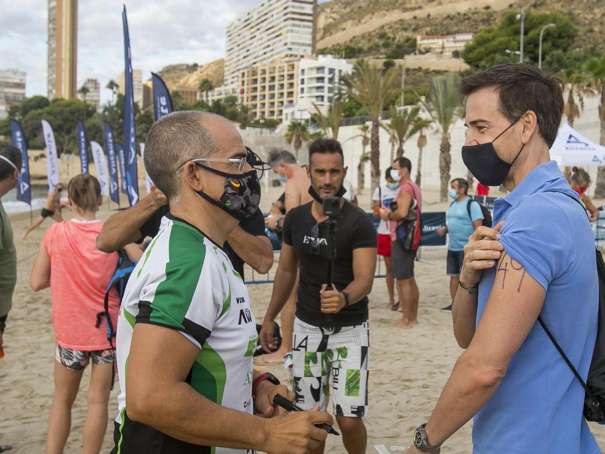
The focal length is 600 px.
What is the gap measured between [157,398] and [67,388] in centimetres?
278

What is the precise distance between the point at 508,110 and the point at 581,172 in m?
12.1

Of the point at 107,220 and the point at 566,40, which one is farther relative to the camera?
the point at 566,40

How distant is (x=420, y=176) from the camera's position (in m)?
51.3

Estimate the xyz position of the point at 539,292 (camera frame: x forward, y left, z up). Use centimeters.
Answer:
(156, -63, -18)

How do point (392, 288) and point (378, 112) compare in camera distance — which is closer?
point (392, 288)

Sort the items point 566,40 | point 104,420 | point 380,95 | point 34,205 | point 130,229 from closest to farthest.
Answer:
point 130,229, point 104,420, point 380,95, point 34,205, point 566,40

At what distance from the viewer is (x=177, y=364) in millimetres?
1563

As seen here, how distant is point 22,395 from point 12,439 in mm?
1090

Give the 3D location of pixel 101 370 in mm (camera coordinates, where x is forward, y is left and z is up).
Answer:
(3985, 1283, -921)

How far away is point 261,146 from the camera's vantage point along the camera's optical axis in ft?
251

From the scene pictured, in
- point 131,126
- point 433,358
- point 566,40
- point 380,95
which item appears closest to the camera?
point 433,358

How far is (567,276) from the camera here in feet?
5.31

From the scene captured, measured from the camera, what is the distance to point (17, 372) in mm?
6648

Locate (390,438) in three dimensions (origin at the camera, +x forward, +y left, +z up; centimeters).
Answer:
(467, -69, -166)

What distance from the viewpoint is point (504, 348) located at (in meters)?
1.58

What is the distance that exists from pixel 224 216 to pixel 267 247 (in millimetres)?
1422

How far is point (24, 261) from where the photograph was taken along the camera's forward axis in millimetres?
14758

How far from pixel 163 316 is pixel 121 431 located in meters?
0.47

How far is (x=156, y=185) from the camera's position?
1.89 m

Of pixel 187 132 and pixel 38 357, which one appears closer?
pixel 187 132

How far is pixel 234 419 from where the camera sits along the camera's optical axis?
1.63 metres

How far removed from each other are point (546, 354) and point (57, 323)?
10.5 feet
